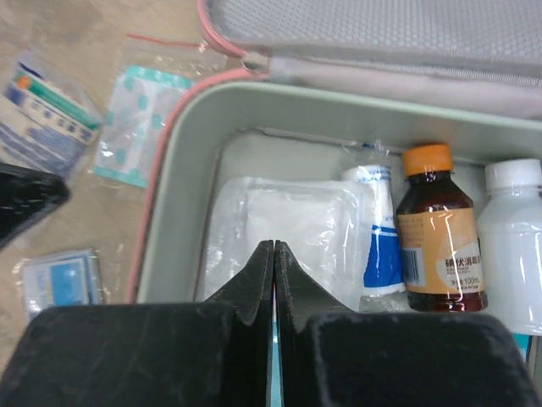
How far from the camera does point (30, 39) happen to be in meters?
0.264

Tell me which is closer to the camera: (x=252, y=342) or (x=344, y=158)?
(x=252, y=342)

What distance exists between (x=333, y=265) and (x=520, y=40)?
15.3cm

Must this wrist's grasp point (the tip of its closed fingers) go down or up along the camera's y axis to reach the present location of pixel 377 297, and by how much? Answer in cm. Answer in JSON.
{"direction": "down", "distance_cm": 3.6}

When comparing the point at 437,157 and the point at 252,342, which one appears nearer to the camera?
the point at 252,342

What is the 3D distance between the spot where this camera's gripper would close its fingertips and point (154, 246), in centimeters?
6.6

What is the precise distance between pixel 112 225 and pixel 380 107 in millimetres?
206

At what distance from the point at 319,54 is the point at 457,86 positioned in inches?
2.70

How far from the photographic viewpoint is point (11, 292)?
0.252 metres

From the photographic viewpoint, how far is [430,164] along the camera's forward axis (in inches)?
7.73

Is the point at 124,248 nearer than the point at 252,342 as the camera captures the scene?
No

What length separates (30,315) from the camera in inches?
9.64

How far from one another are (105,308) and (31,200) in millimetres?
132

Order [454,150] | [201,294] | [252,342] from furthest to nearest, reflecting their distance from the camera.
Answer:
[201,294] > [454,150] > [252,342]

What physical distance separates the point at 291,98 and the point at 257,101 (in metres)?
0.022

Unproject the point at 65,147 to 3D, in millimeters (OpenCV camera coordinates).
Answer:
(-161, -46, 251)

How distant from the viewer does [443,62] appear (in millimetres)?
160

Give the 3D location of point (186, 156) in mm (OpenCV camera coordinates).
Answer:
(-52, -30, 192)

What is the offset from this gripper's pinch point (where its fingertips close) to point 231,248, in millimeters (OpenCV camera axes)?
(-29, 8, 70)

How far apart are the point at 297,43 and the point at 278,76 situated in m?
0.020

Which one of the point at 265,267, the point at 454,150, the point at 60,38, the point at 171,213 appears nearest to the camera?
the point at 265,267

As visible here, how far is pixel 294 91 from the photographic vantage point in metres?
0.166

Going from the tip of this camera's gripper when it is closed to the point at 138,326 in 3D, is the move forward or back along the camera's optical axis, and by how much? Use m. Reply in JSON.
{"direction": "back", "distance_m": 0.117}

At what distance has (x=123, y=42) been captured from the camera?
258 millimetres

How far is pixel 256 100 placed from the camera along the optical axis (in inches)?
7.23

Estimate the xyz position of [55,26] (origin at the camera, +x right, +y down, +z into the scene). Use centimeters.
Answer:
(-17.8, -14.5, 26.3)

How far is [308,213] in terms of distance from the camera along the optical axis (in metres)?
0.214
